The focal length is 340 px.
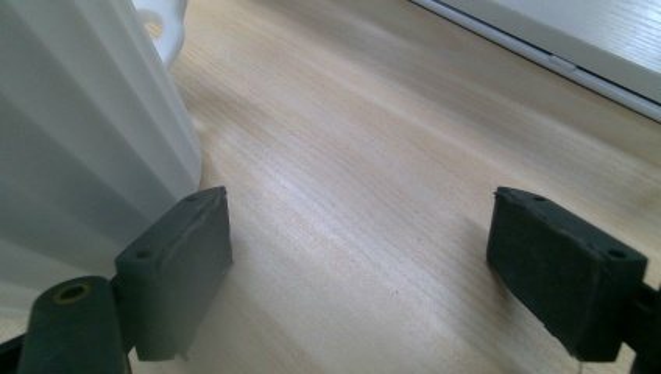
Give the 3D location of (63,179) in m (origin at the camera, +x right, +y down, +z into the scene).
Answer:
(-0.051, -0.001, 0.064)

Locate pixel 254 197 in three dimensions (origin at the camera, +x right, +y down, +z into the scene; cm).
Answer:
(-2.5, 0.4, 11.4)

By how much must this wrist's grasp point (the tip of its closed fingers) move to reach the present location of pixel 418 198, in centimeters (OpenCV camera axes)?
(2.1, -0.3, 0.1)

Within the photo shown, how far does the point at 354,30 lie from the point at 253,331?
13.1 cm

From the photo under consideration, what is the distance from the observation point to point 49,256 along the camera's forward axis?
73mm

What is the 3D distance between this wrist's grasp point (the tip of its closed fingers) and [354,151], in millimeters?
21

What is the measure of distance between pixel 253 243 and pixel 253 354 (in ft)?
0.10

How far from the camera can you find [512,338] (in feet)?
0.30

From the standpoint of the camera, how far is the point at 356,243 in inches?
4.16

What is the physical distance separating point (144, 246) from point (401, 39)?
0.14 m

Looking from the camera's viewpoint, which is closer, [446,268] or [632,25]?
[446,268]

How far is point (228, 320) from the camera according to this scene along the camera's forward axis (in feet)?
0.31

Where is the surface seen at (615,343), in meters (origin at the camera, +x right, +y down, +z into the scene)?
(0.052, 0.029, 0.061)

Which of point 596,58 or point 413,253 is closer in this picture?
point 413,253

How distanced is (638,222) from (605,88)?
54mm

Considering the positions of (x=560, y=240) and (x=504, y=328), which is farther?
(x=504, y=328)

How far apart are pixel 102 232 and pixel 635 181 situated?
0.16m

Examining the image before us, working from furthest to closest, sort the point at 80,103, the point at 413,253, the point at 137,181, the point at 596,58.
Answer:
the point at 596,58 > the point at 413,253 > the point at 137,181 > the point at 80,103

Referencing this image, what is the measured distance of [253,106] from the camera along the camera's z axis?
0.13 m

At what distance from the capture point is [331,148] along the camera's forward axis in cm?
12.3

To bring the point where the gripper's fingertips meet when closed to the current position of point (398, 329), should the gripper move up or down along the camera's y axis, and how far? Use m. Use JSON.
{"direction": "down", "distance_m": 0.033}

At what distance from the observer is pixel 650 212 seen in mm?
110

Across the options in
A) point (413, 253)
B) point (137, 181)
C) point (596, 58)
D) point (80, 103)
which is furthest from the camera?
point (596, 58)

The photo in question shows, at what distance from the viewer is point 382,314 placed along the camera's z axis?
0.314 feet

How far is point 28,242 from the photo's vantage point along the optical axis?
0.07 meters

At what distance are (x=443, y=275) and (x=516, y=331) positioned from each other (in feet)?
0.08

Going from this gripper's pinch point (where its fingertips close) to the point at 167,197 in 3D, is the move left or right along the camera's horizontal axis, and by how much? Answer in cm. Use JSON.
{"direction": "left", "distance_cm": 5.0}
